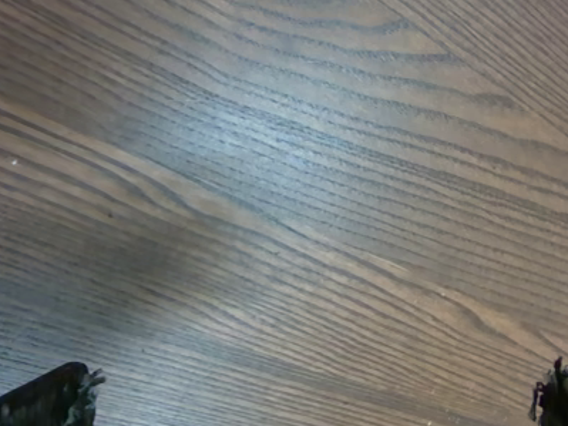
> Is the spot at pixel <561, 118> less than 70 cm from the camera?
yes
> Is the spot at pixel <171, 101> less than 9 cm from the camera?
no
> Is the spot at pixel <288, 193> less than 10 cm from the camera?
no
> Is the spot at pixel <402, 279> less than 40 cm from the camera?
yes
